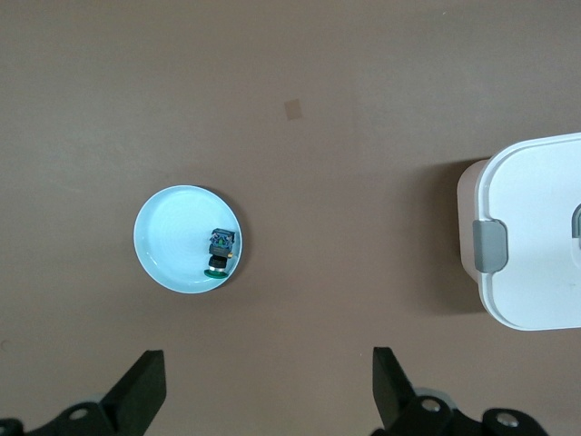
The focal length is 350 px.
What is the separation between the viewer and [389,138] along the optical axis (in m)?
0.56

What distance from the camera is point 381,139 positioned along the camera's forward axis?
0.56 metres

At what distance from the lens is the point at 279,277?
0.60m

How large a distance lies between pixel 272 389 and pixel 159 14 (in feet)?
2.17

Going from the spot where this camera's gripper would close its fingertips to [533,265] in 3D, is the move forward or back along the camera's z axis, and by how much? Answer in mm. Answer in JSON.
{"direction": "forward", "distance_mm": 258}

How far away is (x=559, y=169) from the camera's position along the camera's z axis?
40.4 cm

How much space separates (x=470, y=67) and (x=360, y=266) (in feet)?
1.16

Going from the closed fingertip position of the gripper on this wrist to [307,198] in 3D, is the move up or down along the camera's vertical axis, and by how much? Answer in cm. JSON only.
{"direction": "up", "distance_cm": 10.1}

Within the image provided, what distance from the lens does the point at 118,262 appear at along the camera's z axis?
2.035 feet

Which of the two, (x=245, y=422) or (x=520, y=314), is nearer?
(x=520, y=314)

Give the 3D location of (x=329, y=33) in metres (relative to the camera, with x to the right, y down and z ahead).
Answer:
(0.055, -0.290, 0.538)

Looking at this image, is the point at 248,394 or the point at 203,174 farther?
the point at 248,394

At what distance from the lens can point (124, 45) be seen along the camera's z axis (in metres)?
0.56

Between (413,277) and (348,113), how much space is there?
0.29 meters

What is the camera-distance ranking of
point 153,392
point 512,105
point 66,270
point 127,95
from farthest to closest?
point 66,270 → point 127,95 → point 512,105 → point 153,392

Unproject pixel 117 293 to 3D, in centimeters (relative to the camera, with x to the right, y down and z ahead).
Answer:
(-31.7, 12.9, 63.0)

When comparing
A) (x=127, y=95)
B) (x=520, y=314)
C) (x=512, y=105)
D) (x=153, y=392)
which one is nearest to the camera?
(x=153, y=392)

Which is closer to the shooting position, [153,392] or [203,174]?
[153,392]

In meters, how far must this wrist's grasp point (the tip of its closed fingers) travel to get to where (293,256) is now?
0.43

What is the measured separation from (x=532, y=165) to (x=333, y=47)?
0.33 meters

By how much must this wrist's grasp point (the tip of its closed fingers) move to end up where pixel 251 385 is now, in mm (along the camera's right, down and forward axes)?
(-67, 237, 477)

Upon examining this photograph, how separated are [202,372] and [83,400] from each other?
248 mm

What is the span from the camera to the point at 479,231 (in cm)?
42.1

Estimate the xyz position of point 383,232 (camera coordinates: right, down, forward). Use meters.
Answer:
(0.149, 0.017, 0.581)

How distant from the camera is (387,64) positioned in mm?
540

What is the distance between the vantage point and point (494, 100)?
1.764 ft

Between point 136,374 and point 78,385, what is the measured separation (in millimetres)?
694
